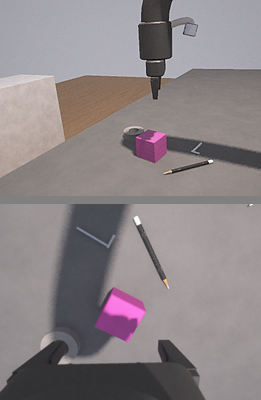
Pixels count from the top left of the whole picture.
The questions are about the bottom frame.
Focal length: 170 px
- the hex key located at 96,238 z-depth: 0.261 m
- measured depth of the cube located at 120,315: 0.242 m
- the pen located at 150,249 depth value: 0.265 m
- the cube located at 120,315–the pen located at 150,249 distance: 0.110 m
- lens-to-surface at 197,277 distance: 0.286 m
- point-to-point distance the surface at 146,313–the surface at 197,277: 0.104 m
- the surface at 230,303 depth value: 0.299 m
